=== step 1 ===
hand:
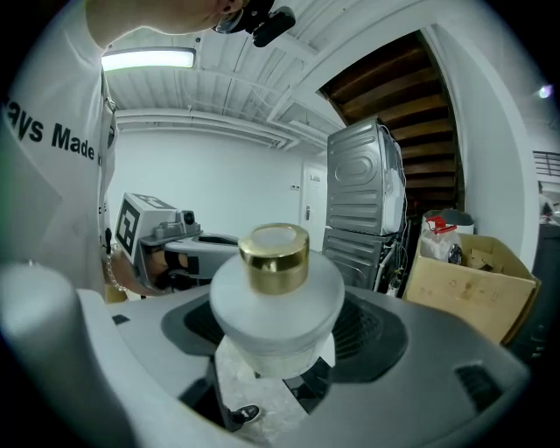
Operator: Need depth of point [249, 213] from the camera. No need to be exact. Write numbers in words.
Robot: two hundred twenty-nine centimetres
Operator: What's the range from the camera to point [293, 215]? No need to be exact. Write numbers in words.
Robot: two hundred seventy-three centimetres
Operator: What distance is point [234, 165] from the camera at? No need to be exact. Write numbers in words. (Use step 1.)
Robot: two hundred seven centimetres
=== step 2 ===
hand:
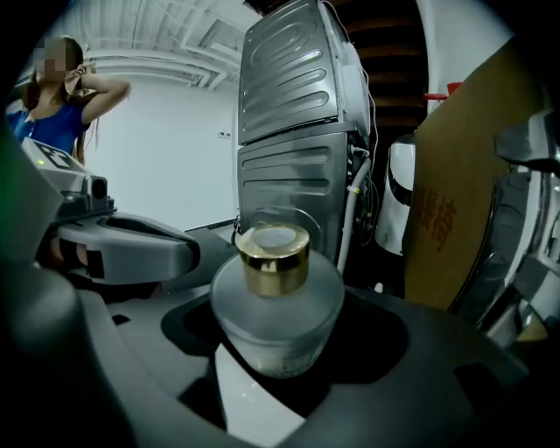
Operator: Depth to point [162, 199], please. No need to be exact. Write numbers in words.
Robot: one hundred thirty-six centimetres
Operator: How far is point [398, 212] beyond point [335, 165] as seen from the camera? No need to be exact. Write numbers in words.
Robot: thirty-four centimetres
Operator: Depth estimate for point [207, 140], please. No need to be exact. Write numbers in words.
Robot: one hundred sixty-two centimetres
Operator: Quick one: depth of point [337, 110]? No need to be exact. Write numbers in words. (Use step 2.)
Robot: twenty-nine centimetres
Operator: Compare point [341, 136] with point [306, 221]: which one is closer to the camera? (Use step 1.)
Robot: point [341, 136]
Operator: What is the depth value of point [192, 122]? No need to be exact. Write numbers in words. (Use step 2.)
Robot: one hundred thirty-eight centimetres
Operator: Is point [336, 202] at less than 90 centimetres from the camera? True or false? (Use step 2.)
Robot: true
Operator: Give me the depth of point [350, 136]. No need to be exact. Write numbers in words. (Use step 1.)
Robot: eighty-six centimetres
